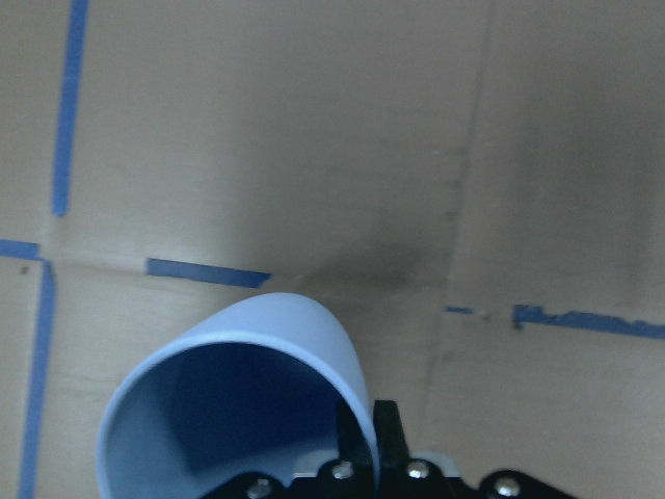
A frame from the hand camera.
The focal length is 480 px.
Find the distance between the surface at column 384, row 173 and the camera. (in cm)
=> 28.1
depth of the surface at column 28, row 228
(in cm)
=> 28.2
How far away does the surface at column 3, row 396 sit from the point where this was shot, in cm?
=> 29.1
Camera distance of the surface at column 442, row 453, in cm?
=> 29.6
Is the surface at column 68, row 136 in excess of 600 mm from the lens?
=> no
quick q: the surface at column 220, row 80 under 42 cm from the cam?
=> yes
